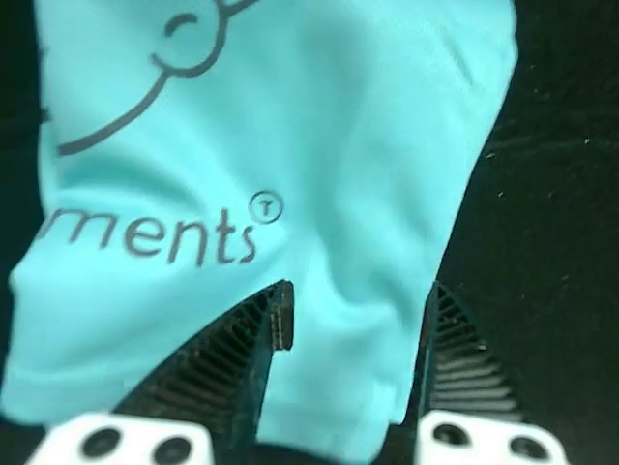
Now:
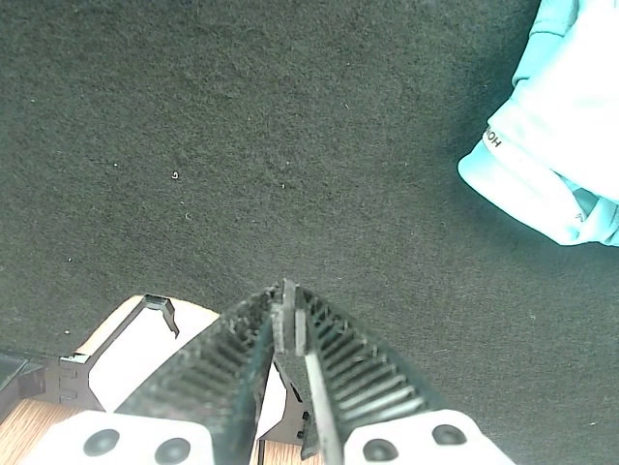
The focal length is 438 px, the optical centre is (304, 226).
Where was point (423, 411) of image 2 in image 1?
on the gripper
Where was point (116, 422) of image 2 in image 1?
on the gripper
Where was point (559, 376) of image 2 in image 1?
out of view
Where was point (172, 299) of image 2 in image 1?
out of view
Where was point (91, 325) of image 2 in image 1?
out of view
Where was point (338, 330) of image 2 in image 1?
on the gripper
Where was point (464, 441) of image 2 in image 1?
on the gripper
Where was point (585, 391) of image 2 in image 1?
out of view
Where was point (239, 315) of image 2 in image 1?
on the gripper
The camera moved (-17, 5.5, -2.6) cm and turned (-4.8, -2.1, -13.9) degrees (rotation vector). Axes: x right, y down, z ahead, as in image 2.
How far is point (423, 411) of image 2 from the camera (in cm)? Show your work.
In image 1: it moves with the camera, so can't triangulate
Depth by eye ≈ 8.5 cm
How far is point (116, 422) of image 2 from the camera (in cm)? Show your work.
In image 1: it moves with the camera, so can't triangulate
Depth by eye ≈ 7.7 cm
